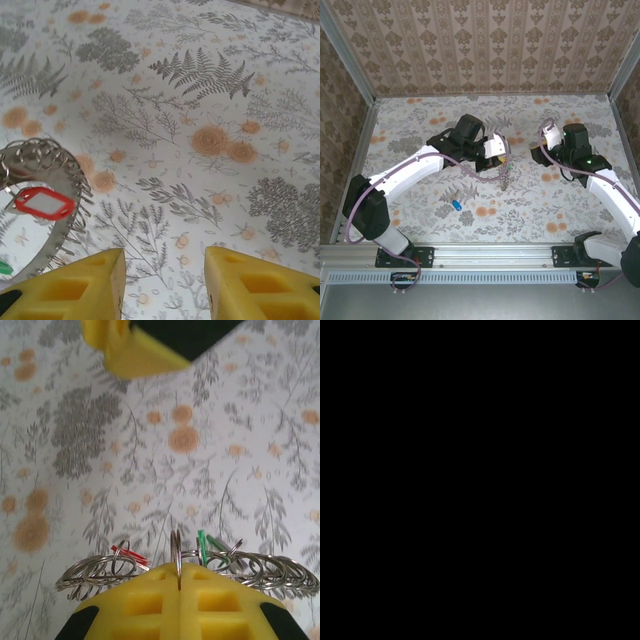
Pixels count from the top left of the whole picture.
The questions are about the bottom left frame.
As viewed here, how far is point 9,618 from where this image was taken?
285 millimetres

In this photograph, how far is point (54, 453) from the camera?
36.5 cm

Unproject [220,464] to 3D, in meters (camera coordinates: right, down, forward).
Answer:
(0.074, -0.019, 0.312)

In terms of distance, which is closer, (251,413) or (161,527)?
(161,527)

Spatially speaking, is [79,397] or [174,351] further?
[79,397]

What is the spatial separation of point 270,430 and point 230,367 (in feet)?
0.400

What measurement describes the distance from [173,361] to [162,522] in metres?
0.207

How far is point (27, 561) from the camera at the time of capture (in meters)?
0.308

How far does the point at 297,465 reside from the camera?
29.4 cm

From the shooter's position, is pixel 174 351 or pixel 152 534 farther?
pixel 152 534

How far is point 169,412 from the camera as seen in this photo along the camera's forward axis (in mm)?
358

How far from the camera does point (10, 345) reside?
48.4cm

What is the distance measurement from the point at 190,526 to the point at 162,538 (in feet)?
0.110

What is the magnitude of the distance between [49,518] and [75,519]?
34mm

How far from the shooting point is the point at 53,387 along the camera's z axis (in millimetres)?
419

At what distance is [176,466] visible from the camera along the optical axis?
322mm

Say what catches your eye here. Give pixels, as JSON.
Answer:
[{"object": "large silvery-grey metal keyring", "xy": [272, 572]}]

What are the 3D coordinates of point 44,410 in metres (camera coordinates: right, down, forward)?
(-0.174, -0.106, 0.401)
